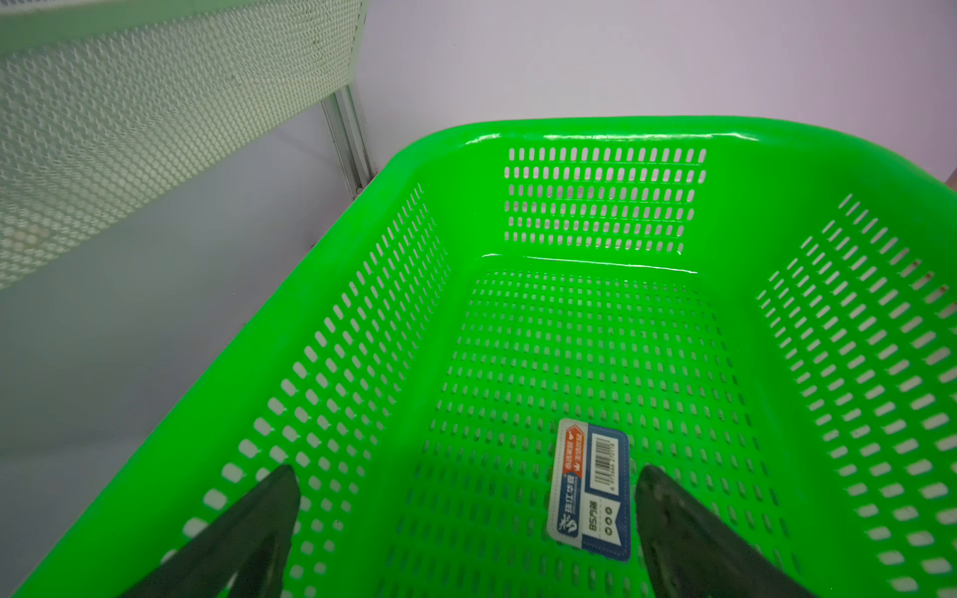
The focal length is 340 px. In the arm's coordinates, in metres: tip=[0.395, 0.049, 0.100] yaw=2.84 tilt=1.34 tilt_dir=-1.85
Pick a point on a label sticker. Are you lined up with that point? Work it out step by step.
Label sticker: pixel (589, 505)
Going straight down, the gripper lands at: (484, 578)
Error right in the picture ≈ 0.053 m
Error up in the picture ≈ 0.025 m
Picture right, in the arm's axes = (cos(yaw), sin(yaw)) = (cos(2.84), sin(2.84)) = (-0.955, 0.297)
Picture up, in the arm's axes = (-sin(yaw), cos(yaw)) = (-0.297, -0.955)
Move = error right · picture right + error up · picture up = 0.053 · (-0.955, 0.297) + 0.025 · (-0.297, -0.955) = (-0.058, -0.008) m
New position = tip + move = (0.395, 0.049) + (-0.058, -0.008) = (0.337, 0.041) m
Length of the move = √((-0.058)² + (-0.008)²) = 0.059 m
Lined up (within 0.02 m)? 0.059 ≥ 0.02, so no
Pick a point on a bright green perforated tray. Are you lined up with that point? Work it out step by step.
Bright green perforated tray: pixel (683, 281)
Going straight down, the gripper lands at: (484, 578)
Error right in the picture ≈ 0.162 m
Error up in the picture ≈ 0.166 m
Picture right, in the arm's axes = (cos(yaw), sin(yaw)) = (cos(2.84), sin(2.84)) = (-0.955, 0.297)
Picture up, in the arm's axes = (-sin(yaw), cos(yaw)) = (-0.297, -0.955)
Move = error right · picture right + error up · picture up = 0.162 · (-0.955, 0.297) + 0.166 · (-0.297, -0.955) = (-0.204, -0.110) m
New position = tip + move = (0.395, 0.049) + (-0.204, -0.110) = (0.191, -0.061) m
Length of the move = √((-0.204)² + (-0.110)²) = 0.232 m
Lined up (within 0.02 m)? 0.232 ≥ 0.02, so no
